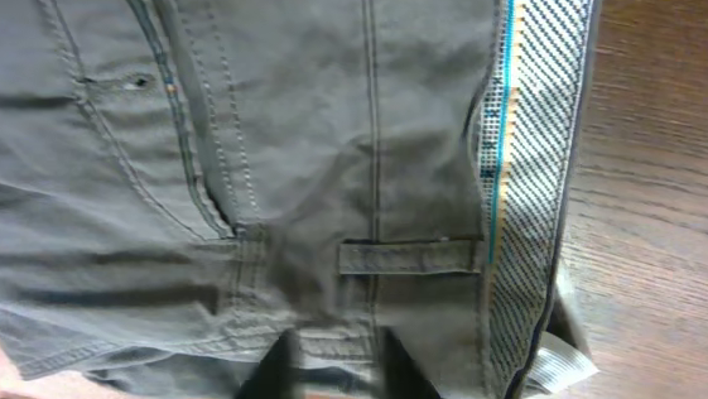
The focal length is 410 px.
Q: What's the depth of point (698, 270) in this frame?
A: About 18.6 cm.
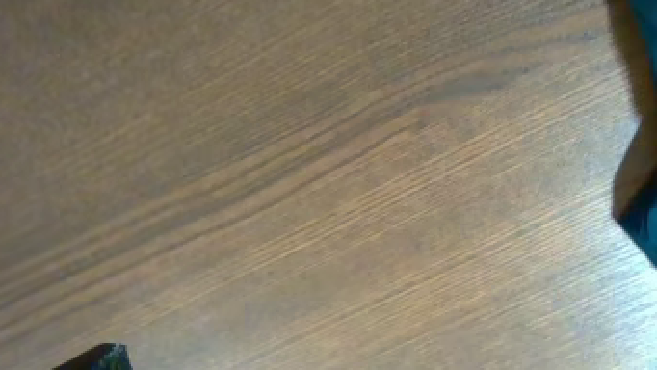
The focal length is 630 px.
Q: What's the depth of point (580, 259) in this frame?
A: About 31.5 cm.
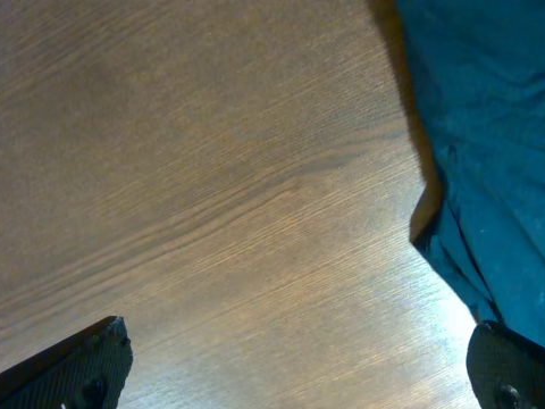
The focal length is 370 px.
Q: What's the depth of point (151, 90) in this frame?
A: About 31.3 cm.
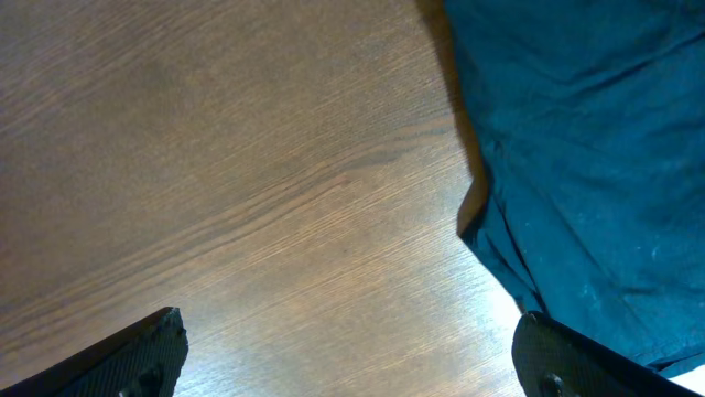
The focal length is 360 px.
Q: What's the depth of point (315, 106) in this frame?
A: About 30.7 cm.
